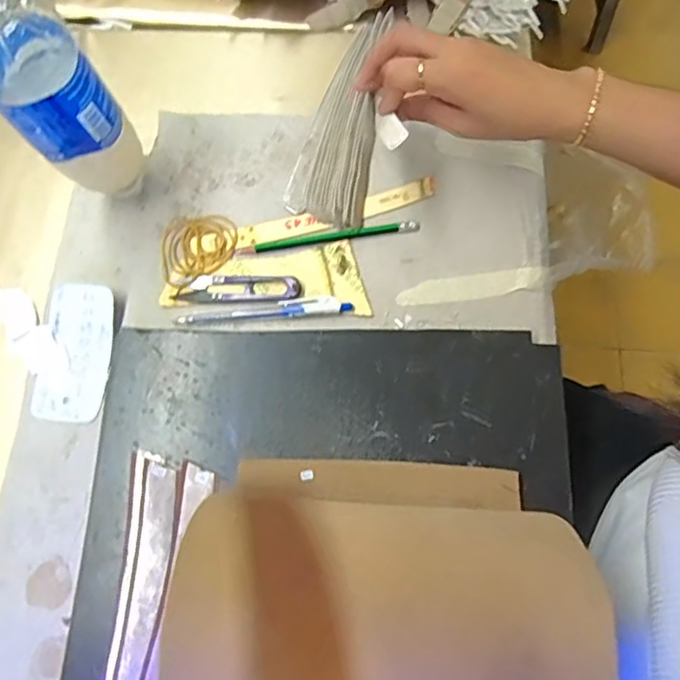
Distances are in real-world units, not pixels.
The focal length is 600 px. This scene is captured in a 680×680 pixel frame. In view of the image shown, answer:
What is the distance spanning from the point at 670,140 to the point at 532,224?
0.122 m

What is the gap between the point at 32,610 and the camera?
0.419m

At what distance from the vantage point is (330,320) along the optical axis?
0.463 m

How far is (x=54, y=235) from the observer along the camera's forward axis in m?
0.497

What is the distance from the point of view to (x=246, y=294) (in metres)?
0.464

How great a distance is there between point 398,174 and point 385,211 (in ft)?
0.126

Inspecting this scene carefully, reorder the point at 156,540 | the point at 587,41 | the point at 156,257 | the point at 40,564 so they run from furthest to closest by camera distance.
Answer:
the point at 587,41 → the point at 156,257 → the point at 40,564 → the point at 156,540

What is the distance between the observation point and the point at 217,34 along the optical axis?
54.9cm

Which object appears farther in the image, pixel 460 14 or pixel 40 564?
pixel 460 14

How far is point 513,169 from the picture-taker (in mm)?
491

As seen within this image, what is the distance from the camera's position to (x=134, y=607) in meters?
0.369

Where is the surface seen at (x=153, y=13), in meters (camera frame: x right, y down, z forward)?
(-0.180, -0.315, 0.556)

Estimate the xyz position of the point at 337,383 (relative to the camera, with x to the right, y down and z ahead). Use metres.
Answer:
(-0.002, 0.029, 0.408)

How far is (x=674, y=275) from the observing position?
1.255 meters

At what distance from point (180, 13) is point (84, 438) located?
402 mm

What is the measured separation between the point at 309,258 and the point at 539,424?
20.9 centimetres

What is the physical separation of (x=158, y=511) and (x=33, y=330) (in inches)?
7.28

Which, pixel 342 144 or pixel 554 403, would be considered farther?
pixel 342 144

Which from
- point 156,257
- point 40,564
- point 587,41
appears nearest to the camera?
point 40,564

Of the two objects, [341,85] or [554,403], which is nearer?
[554,403]

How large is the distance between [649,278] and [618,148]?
99.9 centimetres

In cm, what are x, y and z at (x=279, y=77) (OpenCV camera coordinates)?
(-5.5, -23.9, 53.0)

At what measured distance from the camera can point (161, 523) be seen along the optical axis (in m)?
0.384
